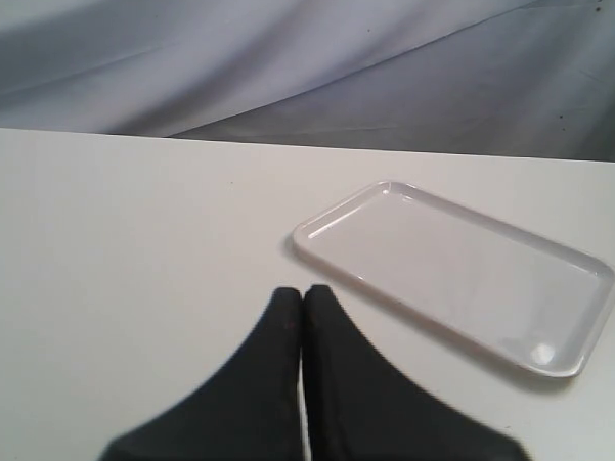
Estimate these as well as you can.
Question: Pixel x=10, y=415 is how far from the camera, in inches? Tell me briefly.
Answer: In camera coordinates, pixel x=10, y=415 has a depth of 12.4 inches.

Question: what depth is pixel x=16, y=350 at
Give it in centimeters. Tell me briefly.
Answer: The estimated depth of pixel x=16, y=350 from the camera is 35.8 centimeters.

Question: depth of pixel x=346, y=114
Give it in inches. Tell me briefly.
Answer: Seen from the camera, pixel x=346, y=114 lies at a depth of 46.9 inches.

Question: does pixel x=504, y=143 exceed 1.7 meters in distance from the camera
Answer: nope

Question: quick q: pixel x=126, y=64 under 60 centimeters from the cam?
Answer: nope

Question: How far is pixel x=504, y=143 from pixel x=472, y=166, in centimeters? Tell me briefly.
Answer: The 3D distance between pixel x=504, y=143 and pixel x=472, y=166 comes to 65.3 centimeters.

